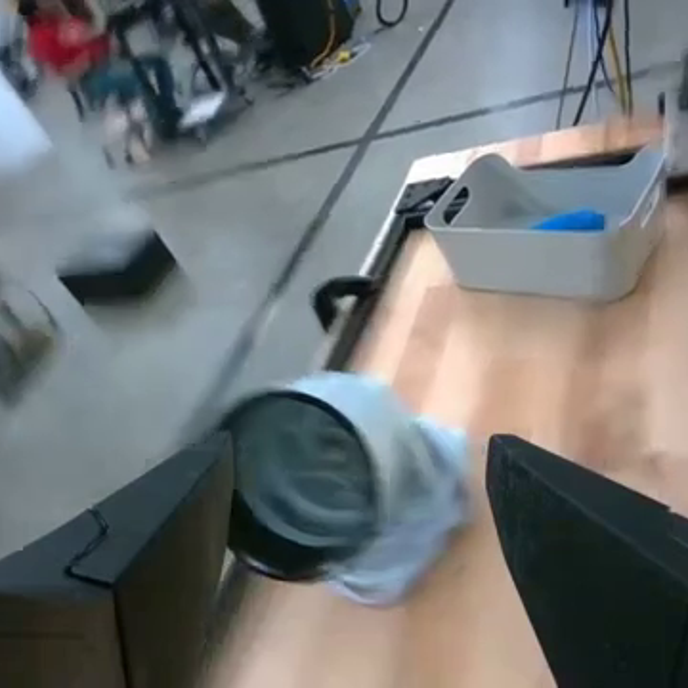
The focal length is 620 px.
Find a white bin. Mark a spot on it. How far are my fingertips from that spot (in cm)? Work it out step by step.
Where the fingertips would meet: pixel (360, 458), depth ~ 11.0 cm
White bin: pixel (503, 257), depth ~ 57.6 cm
Forward = object depth - fingertip depth = 57.6 - 11.0 = 46.6 cm
Right of the fingertips ~ 17.6 cm
Down from the fingertips ~ -10.6 cm
Distance = sqrt(forward**2 + right**2 + down**2) = sqrt(46.6**2 + 17.6**2 + (-10.6)**2) = 50.9 cm
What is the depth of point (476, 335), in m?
0.59
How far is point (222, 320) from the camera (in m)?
2.46
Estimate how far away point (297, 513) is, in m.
0.38
